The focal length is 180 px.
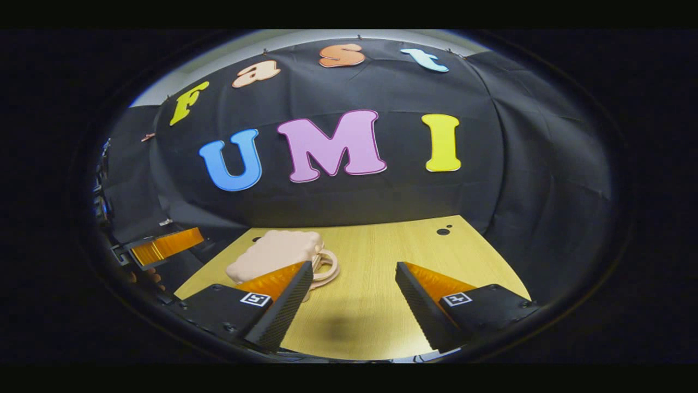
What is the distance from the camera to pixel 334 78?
50.5 cm

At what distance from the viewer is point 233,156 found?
625mm

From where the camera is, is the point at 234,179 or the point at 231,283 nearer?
the point at 231,283

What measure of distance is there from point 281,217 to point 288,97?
0.587 meters

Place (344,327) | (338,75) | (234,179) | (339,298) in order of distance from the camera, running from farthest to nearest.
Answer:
(234,179) → (338,75) → (339,298) → (344,327)

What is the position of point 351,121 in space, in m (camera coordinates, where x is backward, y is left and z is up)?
(-0.561, -0.007, 0.319)

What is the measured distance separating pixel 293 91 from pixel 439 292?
0.759 meters

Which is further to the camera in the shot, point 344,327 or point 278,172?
point 278,172

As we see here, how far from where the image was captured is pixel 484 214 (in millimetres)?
714

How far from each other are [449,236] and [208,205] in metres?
1.089

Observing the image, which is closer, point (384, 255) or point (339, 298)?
point (339, 298)

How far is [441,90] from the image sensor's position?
502 millimetres

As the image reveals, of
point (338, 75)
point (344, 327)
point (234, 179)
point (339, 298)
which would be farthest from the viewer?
point (234, 179)

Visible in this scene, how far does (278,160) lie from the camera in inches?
24.86

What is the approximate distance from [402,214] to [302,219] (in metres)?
0.432

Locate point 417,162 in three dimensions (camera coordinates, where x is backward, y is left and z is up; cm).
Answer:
(-61.7, -25.7, 16.4)

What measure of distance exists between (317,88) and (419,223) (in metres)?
0.757

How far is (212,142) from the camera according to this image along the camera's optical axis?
569mm

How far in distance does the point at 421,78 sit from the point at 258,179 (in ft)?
2.735

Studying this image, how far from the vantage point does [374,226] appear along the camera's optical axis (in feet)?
2.466

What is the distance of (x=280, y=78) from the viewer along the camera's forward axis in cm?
51.7

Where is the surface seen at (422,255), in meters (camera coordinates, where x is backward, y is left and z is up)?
(-0.517, -0.239, -0.206)

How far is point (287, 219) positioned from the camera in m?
0.749
